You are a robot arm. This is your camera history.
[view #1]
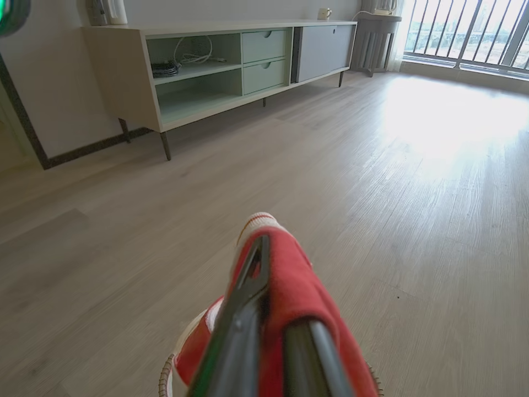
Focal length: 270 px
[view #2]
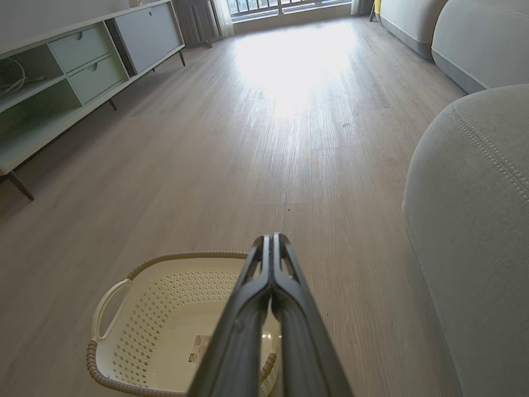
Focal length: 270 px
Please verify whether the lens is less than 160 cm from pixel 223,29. no
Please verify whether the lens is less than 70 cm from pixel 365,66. no
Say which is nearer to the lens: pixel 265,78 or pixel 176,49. pixel 265,78
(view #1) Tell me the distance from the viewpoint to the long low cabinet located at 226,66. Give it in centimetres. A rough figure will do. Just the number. 134
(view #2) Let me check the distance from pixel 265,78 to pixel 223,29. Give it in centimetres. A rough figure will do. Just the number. 162
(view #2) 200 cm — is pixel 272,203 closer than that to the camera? yes
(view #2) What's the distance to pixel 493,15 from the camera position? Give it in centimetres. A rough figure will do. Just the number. 85
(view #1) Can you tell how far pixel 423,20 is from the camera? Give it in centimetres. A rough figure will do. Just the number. 275
